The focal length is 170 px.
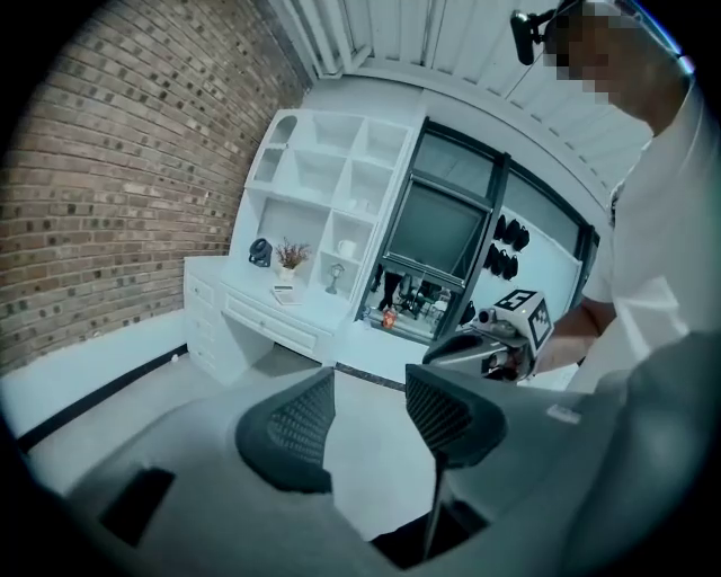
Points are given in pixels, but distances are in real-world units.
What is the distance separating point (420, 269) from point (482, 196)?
1059 mm

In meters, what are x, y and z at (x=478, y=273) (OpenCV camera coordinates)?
(1.054, -0.115, 1.394)

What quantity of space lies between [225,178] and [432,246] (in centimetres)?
178.1

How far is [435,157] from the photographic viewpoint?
1.41 m

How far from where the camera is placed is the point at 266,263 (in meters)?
1.10

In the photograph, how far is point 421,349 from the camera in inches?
60.22

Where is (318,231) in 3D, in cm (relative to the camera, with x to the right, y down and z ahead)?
(-34.7, -41.1, 122.8)

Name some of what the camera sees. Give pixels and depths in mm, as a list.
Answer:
- small pale slab (285,293): 757 mm

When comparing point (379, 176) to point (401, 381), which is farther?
point (401, 381)

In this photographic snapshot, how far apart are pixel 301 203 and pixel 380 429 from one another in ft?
5.50

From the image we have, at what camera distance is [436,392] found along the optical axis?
0.217 ft

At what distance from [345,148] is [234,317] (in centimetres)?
130.9

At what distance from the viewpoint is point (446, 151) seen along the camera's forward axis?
4.522 feet

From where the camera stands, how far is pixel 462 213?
4.706 ft

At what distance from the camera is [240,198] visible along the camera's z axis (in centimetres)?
107.0

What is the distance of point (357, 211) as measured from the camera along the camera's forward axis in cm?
90.5

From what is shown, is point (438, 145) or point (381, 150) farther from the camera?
point (438, 145)
